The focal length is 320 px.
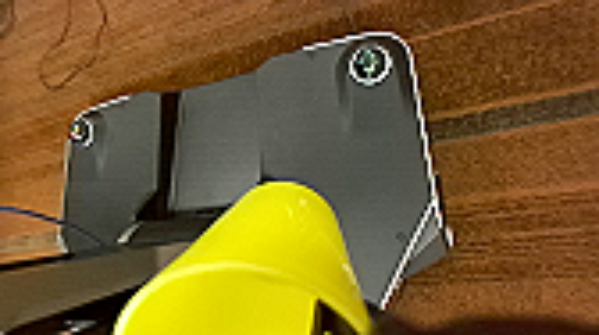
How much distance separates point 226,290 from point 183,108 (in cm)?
51.4

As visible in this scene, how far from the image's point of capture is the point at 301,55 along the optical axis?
47.5 cm

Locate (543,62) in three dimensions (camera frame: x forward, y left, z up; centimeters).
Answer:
(59.1, -45.1, 19.4)

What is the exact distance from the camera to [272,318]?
0.461ft

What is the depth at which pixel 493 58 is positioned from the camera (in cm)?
62.0

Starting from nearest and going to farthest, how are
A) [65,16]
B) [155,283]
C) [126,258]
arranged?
[155,283], [126,258], [65,16]

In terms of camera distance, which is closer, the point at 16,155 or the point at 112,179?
the point at 112,179

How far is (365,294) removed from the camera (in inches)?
15.27

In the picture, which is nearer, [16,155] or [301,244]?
[301,244]

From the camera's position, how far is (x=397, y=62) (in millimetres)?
424

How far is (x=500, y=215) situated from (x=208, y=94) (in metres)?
0.58

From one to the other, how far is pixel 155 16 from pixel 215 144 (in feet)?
2.01

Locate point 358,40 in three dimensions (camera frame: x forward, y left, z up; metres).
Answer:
(0.446, -0.082, 0.176)

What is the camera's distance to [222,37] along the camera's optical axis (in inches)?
33.29

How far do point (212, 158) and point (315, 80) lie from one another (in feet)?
0.72

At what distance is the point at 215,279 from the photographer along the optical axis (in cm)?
12.4

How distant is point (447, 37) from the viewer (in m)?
0.65
